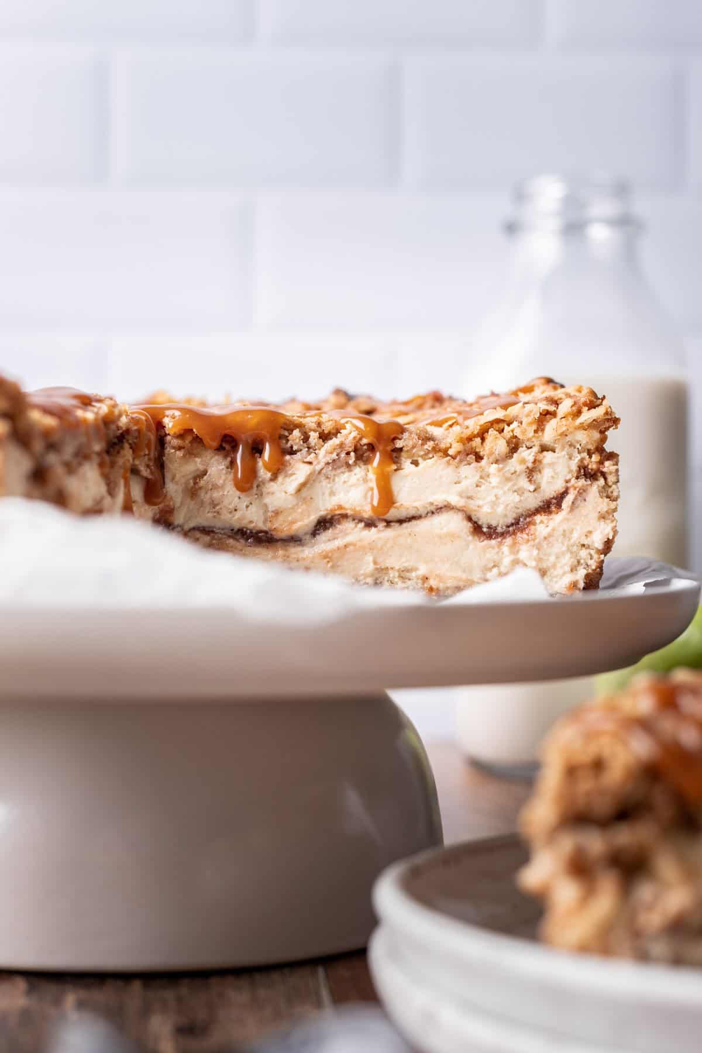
The overall length of the bottle neck works out to 5 cm.
The overall length of the glass milk bottle works out to 21 cm.
The true width of the glass milk bottle is 8 cm.
From the glass milk bottle at (605, 353) to the bottle neck at (575, 248) it is 4 cm.
